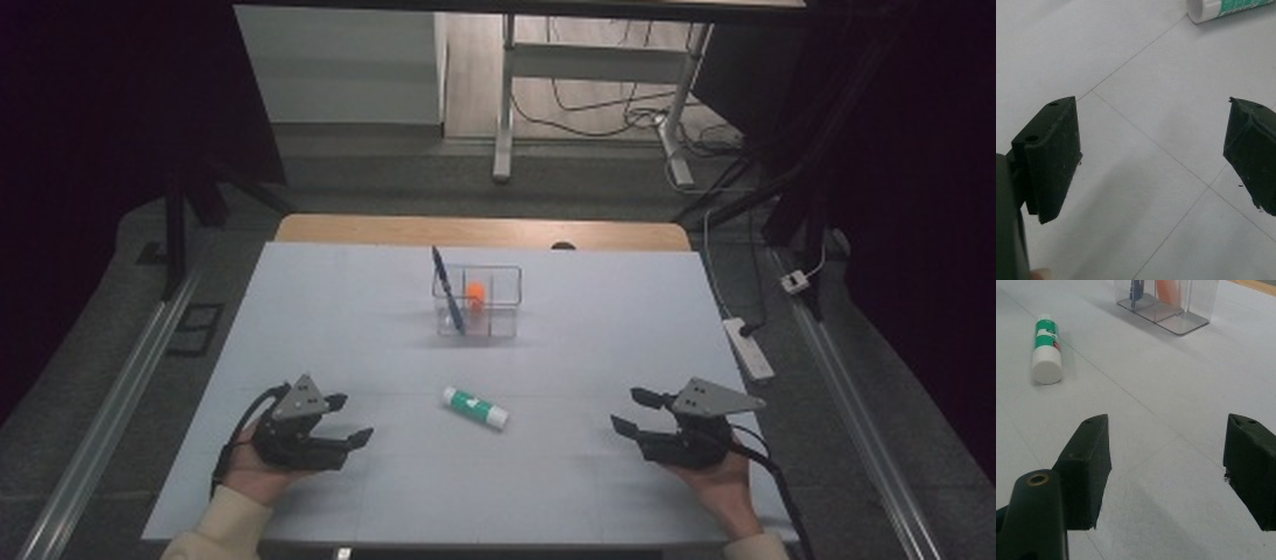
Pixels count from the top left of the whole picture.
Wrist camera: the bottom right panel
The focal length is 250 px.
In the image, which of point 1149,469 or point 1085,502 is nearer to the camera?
point 1085,502

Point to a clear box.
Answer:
[1167,302]

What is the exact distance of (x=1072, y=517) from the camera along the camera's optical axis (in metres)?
0.075

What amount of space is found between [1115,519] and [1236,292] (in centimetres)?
38.0

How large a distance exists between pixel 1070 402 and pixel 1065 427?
0.028m

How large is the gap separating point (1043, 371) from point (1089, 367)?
47mm

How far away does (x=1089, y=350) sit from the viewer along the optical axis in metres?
0.274

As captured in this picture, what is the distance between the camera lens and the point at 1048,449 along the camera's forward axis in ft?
0.609

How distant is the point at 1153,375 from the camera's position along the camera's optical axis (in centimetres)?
24.3

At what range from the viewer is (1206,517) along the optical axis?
0.489ft

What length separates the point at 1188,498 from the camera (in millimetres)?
157

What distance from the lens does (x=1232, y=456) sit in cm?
9.5

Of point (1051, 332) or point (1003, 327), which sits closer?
point (1051, 332)

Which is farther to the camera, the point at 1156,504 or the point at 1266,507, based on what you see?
the point at 1156,504

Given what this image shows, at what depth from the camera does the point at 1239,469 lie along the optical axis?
9.0 cm

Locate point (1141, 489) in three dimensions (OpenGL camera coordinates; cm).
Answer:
(0.4, -4.4, -16.3)

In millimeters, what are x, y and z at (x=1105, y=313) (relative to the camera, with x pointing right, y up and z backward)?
(-41, 142, -337)

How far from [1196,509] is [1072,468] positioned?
0.106 meters
